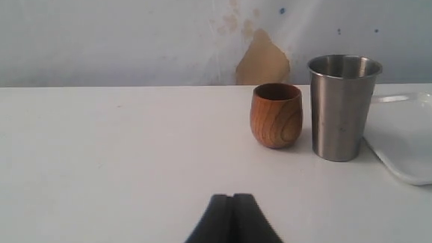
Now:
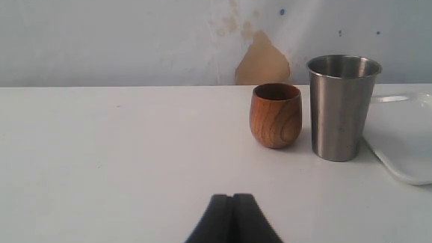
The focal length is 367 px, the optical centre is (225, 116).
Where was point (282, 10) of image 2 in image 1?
[282, 8]
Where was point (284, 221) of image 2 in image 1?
[285, 222]
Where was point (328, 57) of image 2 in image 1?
[328, 57]
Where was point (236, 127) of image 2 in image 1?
[236, 127]
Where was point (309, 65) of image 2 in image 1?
[309, 65]
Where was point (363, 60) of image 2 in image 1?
[364, 60]
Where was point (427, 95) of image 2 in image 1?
[428, 95]
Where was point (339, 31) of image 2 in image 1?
[340, 30]
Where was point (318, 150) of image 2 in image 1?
[319, 150]
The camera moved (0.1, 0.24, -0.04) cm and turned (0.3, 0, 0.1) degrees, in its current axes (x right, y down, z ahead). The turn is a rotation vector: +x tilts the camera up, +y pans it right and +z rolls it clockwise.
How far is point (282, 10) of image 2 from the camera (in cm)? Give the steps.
Match in image 1: (282, 8)
Lens distortion: small
Without the rotation = (282, 8) rotated by (-0.3, 0, -0.1) degrees = (282, 10)
Parallax in x = 282 − 282 = 0 px, too small to triangulate
Depth by eye ≈ 69.1 cm
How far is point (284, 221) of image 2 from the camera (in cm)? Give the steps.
Match in image 1: (285, 222)
Lens distortion: small
Without the rotation = (285, 222) rotated by (-0.3, 0, -0.1) degrees = (285, 224)
Parallax in y = 224 − 221 = 3 px, too small to triangulate
Depth by eye ≈ 38.1 cm
